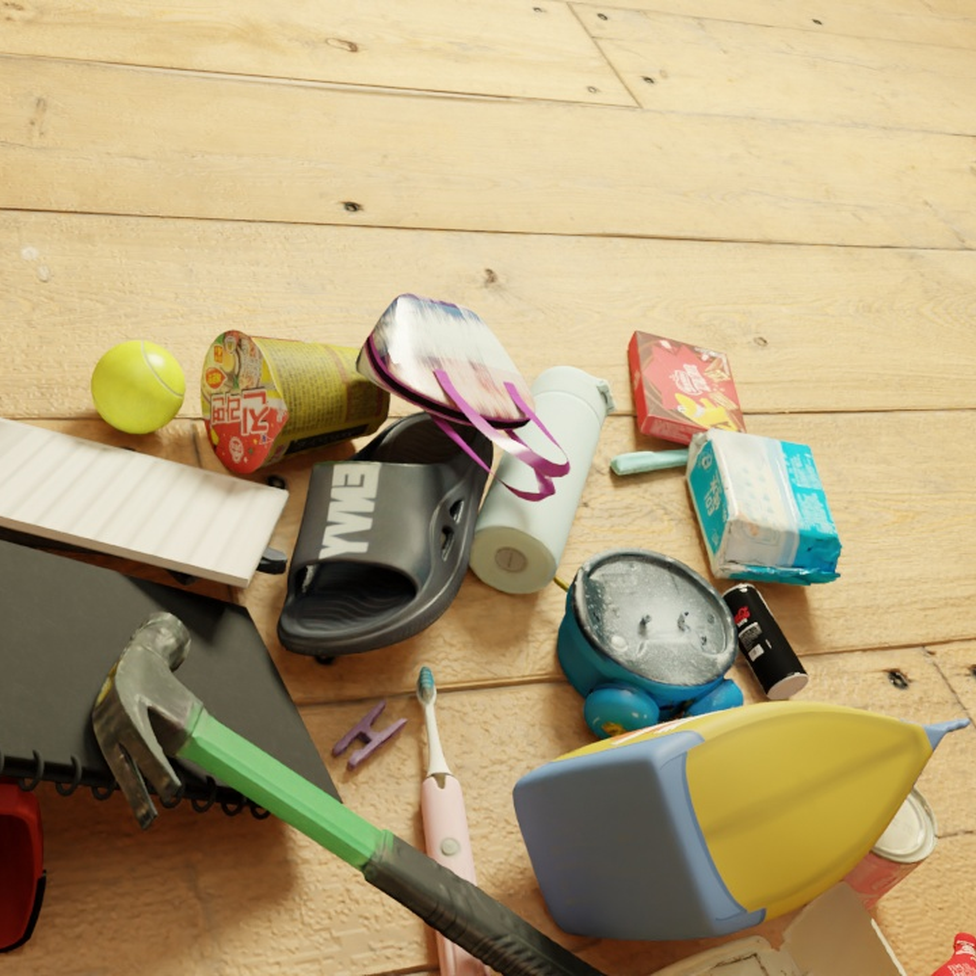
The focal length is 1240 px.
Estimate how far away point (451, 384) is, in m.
0.807
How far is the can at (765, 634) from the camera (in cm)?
88.0
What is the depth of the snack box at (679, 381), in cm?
105.8
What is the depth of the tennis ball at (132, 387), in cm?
87.5
